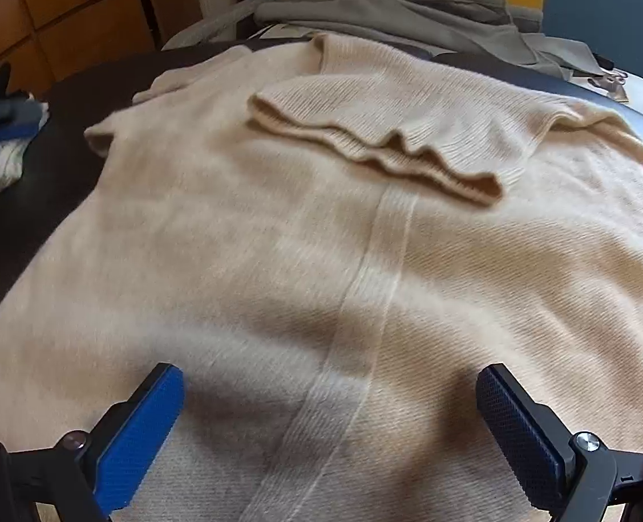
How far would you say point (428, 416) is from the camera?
0.12 m

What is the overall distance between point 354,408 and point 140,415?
0.239 ft

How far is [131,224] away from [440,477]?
0.715ft

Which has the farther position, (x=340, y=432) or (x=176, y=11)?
(x=176, y=11)

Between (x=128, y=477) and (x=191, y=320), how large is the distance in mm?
91

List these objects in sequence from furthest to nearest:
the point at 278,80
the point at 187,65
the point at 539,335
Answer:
1. the point at 187,65
2. the point at 278,80
3. the point at 539,335

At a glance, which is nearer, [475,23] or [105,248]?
[105,248]

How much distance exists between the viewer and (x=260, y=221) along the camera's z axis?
189mm

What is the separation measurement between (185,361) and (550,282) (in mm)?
173

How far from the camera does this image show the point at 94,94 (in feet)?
1.48

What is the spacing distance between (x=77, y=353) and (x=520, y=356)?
0.21 metres

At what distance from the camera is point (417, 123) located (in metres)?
0.22

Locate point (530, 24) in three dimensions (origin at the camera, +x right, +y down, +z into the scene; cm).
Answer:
(49.9, -57.3, 59.0)

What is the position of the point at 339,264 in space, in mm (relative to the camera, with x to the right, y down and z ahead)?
(9, 2, 165)

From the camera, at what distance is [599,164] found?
0.20 meters

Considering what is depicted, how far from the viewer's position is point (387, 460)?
10.6 centimetres

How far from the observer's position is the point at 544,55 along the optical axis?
1.679ft

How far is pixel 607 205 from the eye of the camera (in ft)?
0.58

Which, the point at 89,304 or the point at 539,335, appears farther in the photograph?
the point at 89,304

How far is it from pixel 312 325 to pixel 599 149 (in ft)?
0.90

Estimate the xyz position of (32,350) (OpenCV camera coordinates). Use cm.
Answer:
(-16.8, 5.1, 14.7)

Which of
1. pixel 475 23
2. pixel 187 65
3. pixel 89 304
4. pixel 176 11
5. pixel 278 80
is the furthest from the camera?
pixel 176 11

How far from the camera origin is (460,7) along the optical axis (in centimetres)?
59.5
